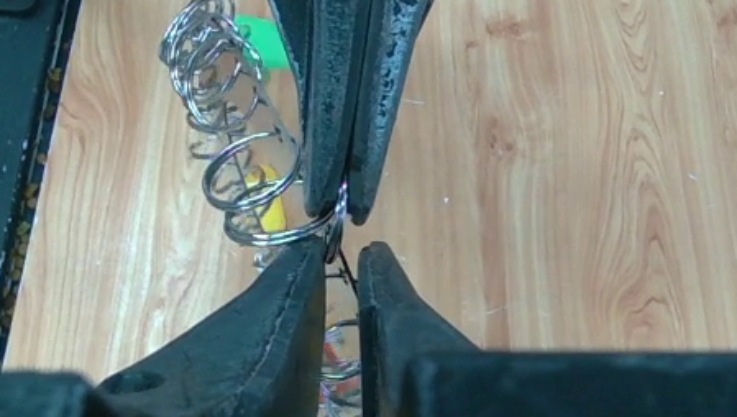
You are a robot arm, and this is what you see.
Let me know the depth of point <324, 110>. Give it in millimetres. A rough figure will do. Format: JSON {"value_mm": 124}
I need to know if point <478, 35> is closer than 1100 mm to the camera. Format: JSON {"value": true}
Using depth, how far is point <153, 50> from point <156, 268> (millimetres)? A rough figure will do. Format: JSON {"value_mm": 141}
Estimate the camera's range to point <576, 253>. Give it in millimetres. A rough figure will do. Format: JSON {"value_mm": 439}
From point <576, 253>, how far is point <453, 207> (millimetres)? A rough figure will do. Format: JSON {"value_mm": 82}
